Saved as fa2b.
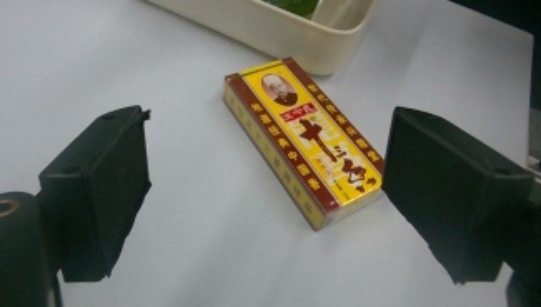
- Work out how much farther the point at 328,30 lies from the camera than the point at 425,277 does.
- 4.0cm
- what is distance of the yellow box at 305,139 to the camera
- 23.1cm
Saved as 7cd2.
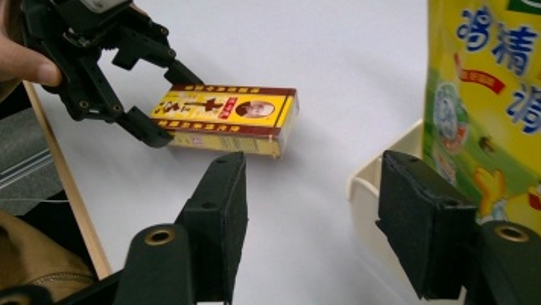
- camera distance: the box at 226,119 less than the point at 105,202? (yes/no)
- Yes
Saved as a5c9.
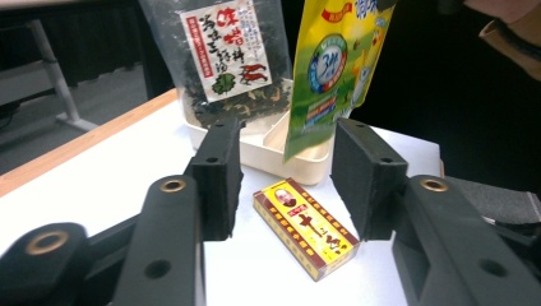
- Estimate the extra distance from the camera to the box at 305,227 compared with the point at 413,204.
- 22.8cm
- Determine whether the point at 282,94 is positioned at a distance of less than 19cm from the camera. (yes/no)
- No
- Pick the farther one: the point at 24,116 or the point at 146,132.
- The point at 24,116
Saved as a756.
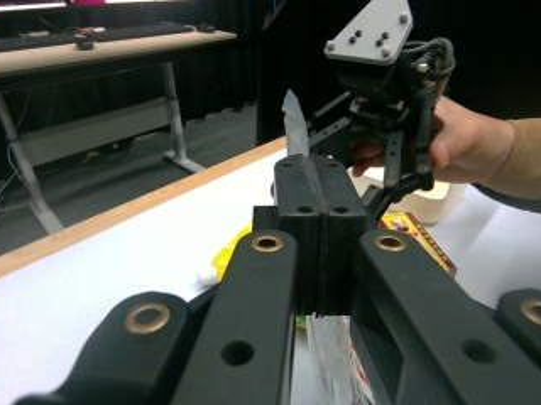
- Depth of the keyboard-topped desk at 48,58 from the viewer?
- 114.4cm
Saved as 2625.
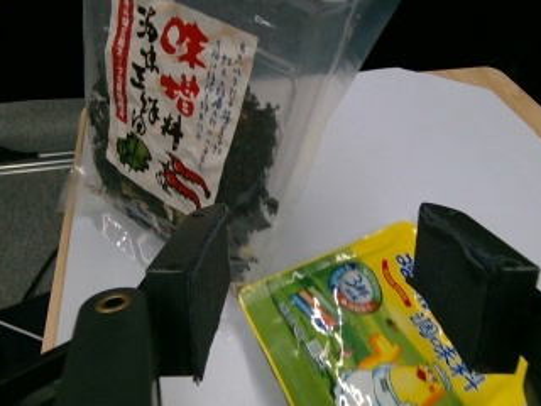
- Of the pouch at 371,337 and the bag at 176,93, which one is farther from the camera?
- The pouch
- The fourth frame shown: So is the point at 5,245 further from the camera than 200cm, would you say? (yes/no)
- No
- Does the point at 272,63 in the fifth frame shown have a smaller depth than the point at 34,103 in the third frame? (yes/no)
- Yes
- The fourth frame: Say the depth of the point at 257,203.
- 58.7cm
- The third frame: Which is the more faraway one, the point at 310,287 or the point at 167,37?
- The point at 167,37
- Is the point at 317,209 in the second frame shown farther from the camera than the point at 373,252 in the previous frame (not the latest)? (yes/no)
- Yes
